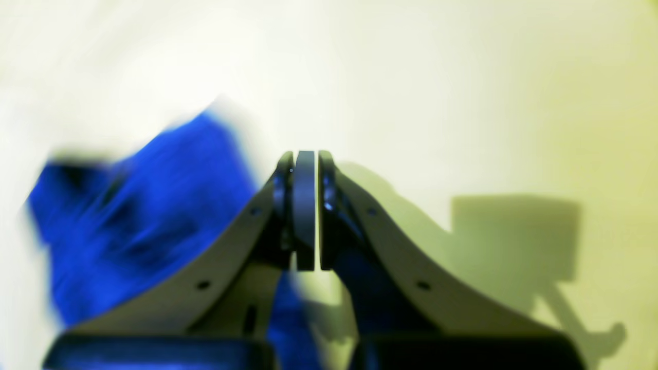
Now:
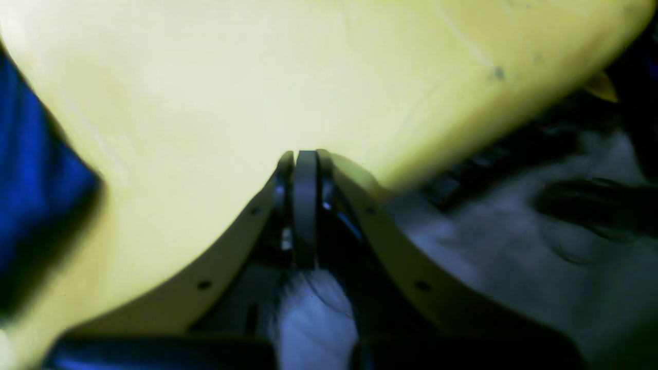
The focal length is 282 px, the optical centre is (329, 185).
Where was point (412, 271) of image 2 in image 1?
on the gripper
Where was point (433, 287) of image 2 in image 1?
on the gripper
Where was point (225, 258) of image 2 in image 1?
on the gripper
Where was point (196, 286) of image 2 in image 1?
on the gripper
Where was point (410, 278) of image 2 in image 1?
on the gripper
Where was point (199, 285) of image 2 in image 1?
on the gripper
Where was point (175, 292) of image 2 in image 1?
on the gripper
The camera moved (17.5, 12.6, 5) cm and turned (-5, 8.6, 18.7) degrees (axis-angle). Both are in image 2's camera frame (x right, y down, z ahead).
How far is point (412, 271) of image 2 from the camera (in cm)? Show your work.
Same point in image 1: it moves with the camera, so can't triangulate
Estimated depth ≈ 6.3 cm
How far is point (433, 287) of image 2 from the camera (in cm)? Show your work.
Same point in image 1: it moves with the camera, so can't triangulate
Estimated depth ≈ 5.8 cm
